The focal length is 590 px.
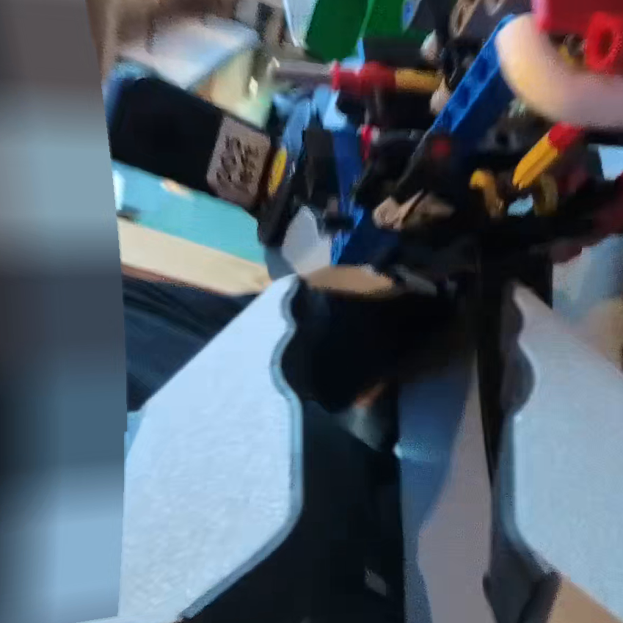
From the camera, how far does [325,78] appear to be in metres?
0.156

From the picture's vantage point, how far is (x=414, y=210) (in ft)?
0.451

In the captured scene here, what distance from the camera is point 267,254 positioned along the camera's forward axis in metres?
0.308

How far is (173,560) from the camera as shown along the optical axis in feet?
0.235

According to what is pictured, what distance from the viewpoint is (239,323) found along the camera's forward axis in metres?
0.118

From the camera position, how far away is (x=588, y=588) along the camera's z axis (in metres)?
0.061

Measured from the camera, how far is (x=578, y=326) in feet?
0.699

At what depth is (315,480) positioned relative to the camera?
0.363 meters
